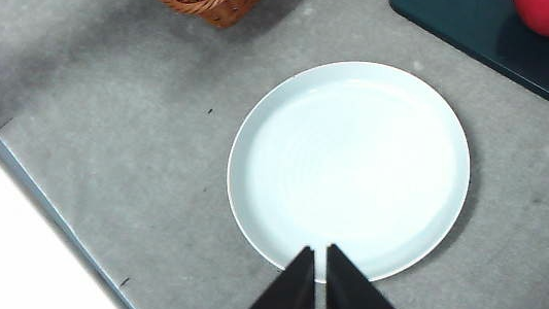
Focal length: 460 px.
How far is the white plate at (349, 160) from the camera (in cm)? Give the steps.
Actual size ≈ 18.4 cm
Edges: (228, 172), (469, 172)
Apparent size = 469 - 228 = 241 px
Distance from the camera = focal length × actual size / apparent size = 460 × 18.4 / 241 = 35.1 cm
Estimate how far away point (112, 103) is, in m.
0.443
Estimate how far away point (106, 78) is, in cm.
45.9
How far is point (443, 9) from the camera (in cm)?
41.7
